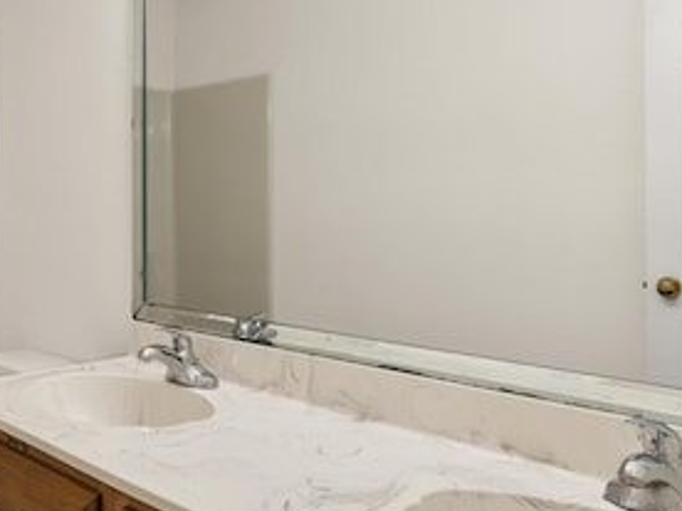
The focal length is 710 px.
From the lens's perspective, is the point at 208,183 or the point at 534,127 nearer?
the point at 534,127

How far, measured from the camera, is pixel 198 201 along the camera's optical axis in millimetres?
1673

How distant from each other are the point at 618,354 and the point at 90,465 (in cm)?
80

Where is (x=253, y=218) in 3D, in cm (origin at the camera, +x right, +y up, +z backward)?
(-20, 8, -158)

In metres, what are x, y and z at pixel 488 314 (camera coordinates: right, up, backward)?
(0.23, -0.09, -1.26)

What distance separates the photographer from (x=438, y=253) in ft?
4.28

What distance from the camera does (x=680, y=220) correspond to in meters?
1.10

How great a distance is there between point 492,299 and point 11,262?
1544 millimetres

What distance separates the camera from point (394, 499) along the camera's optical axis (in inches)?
39.3

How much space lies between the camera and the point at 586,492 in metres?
1.07

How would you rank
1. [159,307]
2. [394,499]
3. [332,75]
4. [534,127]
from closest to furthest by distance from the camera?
[394,499] < [534,127] < [332,75] < [159,307]

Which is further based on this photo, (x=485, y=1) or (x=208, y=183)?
(x=208, y=183)

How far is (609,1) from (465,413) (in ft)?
2.19

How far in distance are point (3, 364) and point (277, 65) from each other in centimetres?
116

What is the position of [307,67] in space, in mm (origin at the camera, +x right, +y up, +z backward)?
(-75, 389, -1459)

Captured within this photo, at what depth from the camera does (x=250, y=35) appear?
156 cm

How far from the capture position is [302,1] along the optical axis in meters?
1.46

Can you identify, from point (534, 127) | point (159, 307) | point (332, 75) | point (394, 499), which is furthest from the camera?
point (159, 307)

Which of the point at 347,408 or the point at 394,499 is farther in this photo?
the point at 347,408

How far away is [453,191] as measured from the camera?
1.28 meters

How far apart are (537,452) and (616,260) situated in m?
0.31

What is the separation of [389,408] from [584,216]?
0.46 meters

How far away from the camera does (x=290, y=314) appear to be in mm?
1509
